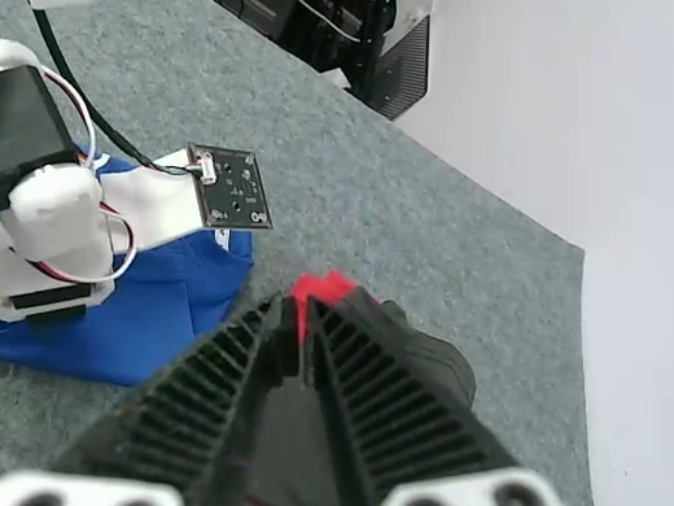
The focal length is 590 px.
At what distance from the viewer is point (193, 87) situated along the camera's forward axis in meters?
0.485

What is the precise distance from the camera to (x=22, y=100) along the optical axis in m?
0.175

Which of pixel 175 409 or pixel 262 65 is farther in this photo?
pixel 262 65

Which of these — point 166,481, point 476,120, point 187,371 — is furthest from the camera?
point 476,120

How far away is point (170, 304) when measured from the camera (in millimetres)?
390

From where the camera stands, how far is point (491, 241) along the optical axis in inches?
25.55

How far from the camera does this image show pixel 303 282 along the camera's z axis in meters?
0.445

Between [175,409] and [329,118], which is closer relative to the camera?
[175,409]

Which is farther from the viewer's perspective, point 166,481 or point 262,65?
point 262,65

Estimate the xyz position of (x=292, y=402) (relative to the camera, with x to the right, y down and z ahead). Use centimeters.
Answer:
(-3.0, 10.0, 39.9)

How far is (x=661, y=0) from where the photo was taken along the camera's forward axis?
2.567 feet

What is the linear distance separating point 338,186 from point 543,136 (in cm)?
48.6

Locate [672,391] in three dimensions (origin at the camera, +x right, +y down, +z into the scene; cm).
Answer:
(31.6, 13.0, 56.8)

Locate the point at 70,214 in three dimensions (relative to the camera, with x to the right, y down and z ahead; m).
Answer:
(-0.085, -0.012, 0.187)

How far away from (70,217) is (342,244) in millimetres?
345

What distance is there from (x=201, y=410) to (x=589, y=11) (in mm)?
1013

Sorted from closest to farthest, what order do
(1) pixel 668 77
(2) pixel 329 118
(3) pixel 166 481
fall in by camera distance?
(3) pixel 166 481, (2) pixel 329 118, (1) pixel 668 77

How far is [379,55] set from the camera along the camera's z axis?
1.637m

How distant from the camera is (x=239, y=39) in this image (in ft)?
1.752

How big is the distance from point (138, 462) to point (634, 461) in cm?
60.1

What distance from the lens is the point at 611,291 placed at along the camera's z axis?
675 mm

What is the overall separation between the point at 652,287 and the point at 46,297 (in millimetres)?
596

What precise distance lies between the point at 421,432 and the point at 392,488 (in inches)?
0.49
